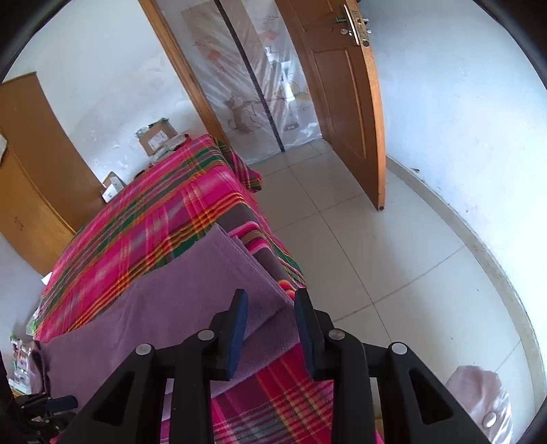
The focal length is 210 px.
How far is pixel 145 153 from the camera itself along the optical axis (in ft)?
4.03

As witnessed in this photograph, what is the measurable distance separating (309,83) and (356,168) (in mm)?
864

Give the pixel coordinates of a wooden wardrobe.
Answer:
(27, 170)

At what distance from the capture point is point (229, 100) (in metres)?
1.39

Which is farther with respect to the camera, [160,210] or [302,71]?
[302,71]

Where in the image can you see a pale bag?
(479, 403)

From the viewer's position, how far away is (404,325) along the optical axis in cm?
67.4

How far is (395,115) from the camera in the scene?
0.91m

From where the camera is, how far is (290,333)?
0.13m

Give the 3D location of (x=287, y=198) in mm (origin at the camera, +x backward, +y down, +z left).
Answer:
(-1387, -277, -106)

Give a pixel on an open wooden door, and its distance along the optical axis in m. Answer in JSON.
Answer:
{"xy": [345, 101], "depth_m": 0.890}

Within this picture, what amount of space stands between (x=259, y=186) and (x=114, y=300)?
0.63 meters

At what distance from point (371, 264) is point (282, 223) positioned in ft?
1.92

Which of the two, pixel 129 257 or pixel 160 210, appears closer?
pixel 129 257

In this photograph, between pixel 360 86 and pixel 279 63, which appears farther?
pixel 279 63

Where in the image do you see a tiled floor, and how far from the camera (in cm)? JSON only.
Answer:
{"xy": [375, 255], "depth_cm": 91.8}

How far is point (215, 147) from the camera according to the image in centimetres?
43.2

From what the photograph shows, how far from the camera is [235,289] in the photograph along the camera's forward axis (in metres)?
0.15

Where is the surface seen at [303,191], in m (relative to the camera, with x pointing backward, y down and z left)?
(-1.382, -0.326, -0.211)

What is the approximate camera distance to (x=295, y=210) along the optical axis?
1.29m

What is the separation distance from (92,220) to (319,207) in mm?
1151
